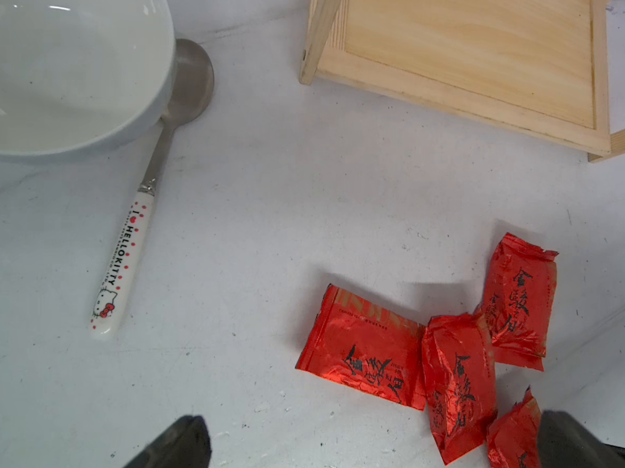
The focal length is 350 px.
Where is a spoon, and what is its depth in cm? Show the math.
Pixel: (194, 68)
Edge pixels: (109, 336), (201, 46)
Apparent size = √((201 - 109)² + (336 - 46)²) = 304 px
Real size ≈ 17.4 cm
Depth = focal length × real size / apparent size = 350 × 17.4 / 304 = 20.0 cm
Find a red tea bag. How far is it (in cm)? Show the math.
Pixel: (518, 295)
Edge pixels: (484, 296), (551, 306)
Apparent size = √((551 - 484)² + (306 - 296)²) = 68 px
Real size ≈ 5.3 cm
Depth = focal length × real size / apparent size = 350 × 5.3 / 68 = 27.3 cm
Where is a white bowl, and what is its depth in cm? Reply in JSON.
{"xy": [8, 31], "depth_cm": 19.4}
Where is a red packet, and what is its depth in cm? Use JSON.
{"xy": [361, 349], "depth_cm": 23.3}
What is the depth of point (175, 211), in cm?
22.4
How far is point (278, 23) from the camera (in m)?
0.263
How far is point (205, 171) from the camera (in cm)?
23.3
